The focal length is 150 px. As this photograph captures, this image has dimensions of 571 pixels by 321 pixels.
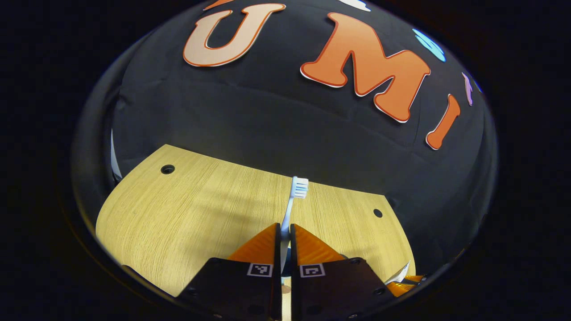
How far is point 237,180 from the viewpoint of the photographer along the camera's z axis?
0.46 meters

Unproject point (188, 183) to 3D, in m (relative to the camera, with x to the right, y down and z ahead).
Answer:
(-0.309, 0.071, 0.378)

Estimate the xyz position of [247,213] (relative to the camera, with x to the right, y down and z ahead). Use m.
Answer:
(-0.102, 0.155, 0.364)

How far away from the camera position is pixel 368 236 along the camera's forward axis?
380mm

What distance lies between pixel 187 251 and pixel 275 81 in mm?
530

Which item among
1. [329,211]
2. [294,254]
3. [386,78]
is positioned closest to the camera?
[294,254]

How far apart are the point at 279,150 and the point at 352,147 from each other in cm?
24.5

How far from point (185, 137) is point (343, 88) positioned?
0.57 metres

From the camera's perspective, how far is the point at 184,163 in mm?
442

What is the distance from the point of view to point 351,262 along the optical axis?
0.06 m

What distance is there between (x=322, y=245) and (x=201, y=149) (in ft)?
1.77

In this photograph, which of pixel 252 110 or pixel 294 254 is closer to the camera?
pixel 294 254

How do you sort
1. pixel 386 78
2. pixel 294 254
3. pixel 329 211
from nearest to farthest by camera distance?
pixel 294 254 → pixel 386 78 → pixel 329 211

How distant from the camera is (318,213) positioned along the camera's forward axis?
0.43 meters

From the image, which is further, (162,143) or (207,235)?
(162,143)

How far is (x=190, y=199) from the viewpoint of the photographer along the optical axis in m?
0.34

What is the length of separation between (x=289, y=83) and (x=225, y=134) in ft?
0.90

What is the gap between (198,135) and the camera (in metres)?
0.44

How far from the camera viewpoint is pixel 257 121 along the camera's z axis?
400 mm

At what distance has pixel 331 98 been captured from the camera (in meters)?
0.34

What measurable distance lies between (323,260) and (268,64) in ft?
1.44

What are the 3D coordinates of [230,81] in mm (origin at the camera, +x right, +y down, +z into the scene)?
(-154, -266, 321)

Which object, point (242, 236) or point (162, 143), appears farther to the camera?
point (162, 143)
